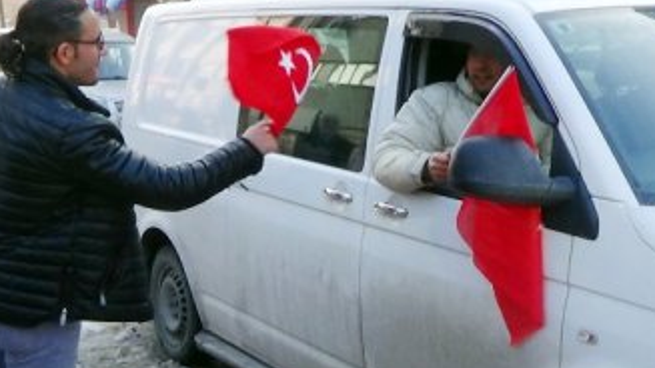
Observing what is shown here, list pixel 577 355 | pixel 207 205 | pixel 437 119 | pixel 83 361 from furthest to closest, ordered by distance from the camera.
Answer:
pixel 83 361 → pixel 207 205 → pixel 437 119 → pixel 577 355

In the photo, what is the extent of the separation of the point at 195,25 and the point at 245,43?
251 centimetres

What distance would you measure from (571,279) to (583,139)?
0.43 meters

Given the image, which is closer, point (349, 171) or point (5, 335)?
point (5, 335)

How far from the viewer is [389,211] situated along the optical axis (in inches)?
167

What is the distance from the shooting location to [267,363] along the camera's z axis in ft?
17.7

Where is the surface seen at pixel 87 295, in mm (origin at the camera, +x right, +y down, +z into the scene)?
(-715, 335, 3552)

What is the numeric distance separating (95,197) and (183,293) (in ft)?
9.12

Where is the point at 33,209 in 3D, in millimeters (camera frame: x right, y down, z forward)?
(-847, 76, 3473)

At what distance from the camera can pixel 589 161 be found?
11.4ft

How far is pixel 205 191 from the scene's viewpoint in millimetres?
3523

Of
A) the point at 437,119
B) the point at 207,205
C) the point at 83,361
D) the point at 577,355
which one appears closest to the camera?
the point at 577,355

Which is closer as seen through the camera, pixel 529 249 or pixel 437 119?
pixel 529 249

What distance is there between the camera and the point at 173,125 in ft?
20.3

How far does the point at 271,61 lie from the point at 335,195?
3.26 feet

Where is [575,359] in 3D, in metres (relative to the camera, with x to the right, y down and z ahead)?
(0.75, 0.53, 3.42)

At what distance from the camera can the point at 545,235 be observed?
356 centimetres

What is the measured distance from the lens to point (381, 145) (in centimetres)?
425

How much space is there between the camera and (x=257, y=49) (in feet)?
12.3

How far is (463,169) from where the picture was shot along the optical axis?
11.4ft

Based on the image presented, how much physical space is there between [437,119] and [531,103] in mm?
545

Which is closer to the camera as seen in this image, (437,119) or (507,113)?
(507,113)

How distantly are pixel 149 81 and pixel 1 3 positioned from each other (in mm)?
38704
